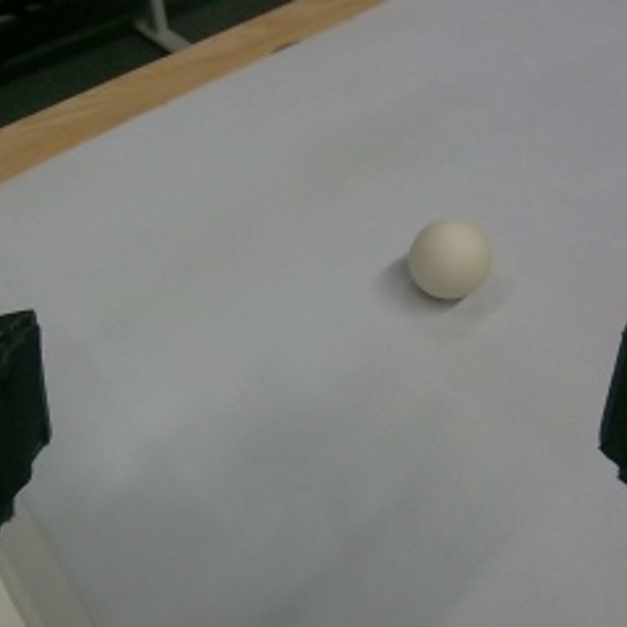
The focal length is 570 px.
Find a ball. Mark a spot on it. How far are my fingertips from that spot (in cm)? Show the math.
Where the fingertips would meet: pixel (320, 351), depth ≈ 11.4 cm
Ball: pixel (448, 259), depth ≈ 27.0 cm
Ahead = object depth - fingertip depth = 27.0 - 11.4 = 15.6 cm
Right of the fingertips ≈ 7.4 cm
Down from the fingertips ≈ -3.3 cm
Straight-line distance = √(ahead² + right² + down²) = √(15.6² + 7.4² + (-3.3)²) = 17.6 cm
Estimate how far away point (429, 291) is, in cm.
28.0
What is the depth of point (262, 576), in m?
0.212
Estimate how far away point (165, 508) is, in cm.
23.1
